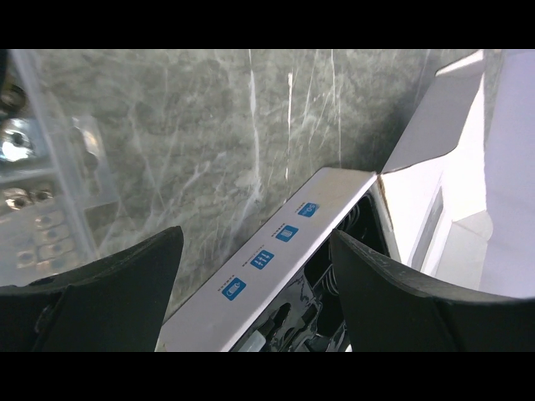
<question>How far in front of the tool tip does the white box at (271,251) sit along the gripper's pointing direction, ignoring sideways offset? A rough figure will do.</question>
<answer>23 millimeters</answer>
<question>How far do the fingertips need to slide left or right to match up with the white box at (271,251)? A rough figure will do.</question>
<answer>right 10 millimeters</answer>
